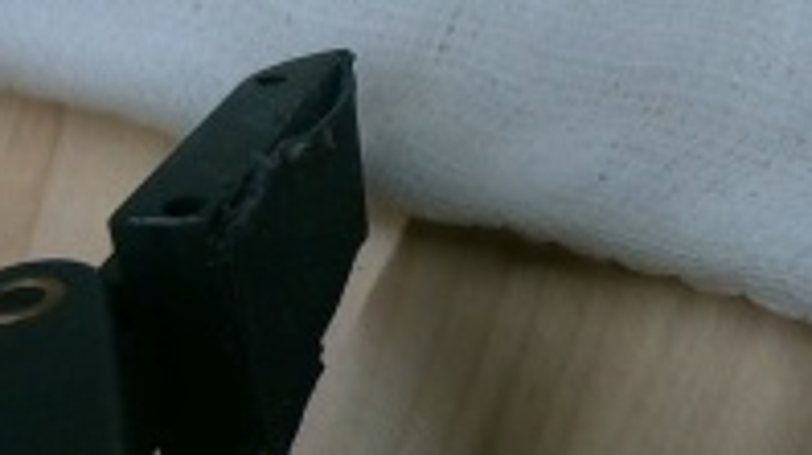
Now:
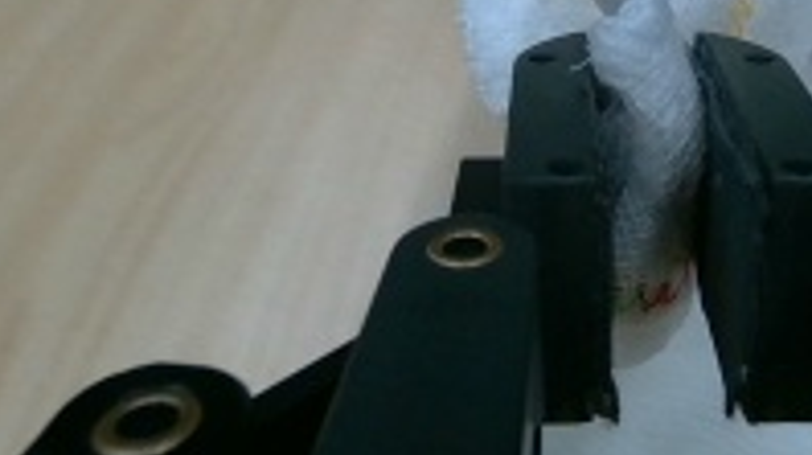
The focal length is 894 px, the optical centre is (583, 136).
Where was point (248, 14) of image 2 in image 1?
out of view
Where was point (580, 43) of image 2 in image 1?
moved
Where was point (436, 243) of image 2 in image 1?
on the gripper
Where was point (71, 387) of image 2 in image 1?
out of view
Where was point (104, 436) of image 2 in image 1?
on the gripper
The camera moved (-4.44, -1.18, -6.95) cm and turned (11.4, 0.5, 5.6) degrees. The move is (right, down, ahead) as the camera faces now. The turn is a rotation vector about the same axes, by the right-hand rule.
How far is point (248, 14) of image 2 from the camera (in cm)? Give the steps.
Match in image 1: out of view, so can't triangulate
Estimated depth ≈ 23.9 cm
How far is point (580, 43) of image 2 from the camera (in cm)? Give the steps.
Match in image 1: it moved, so can't triangulate
Estimated depth ≈ 10.3 cm
